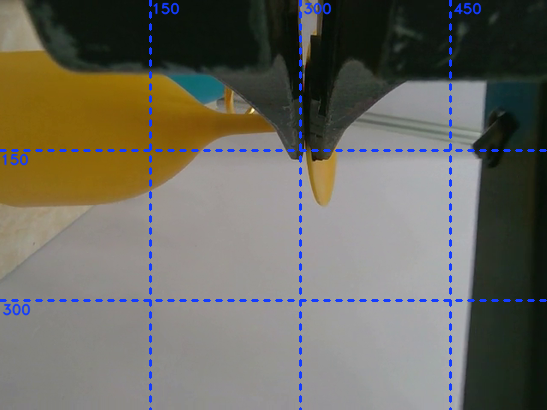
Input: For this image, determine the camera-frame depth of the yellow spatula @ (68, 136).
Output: 16.3 cm
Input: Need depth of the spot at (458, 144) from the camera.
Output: 86.3 cm
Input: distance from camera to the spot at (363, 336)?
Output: 42.5 cm
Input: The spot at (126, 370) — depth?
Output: 38.0 cm
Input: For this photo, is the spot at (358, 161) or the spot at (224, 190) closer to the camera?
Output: the spot at (224, 190)
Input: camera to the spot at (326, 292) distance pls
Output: 47.8 cm
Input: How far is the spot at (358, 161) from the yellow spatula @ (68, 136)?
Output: 67.0 cm
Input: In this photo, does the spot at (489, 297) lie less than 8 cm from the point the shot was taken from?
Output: no
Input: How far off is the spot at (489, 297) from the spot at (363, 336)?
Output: 33.7 cm
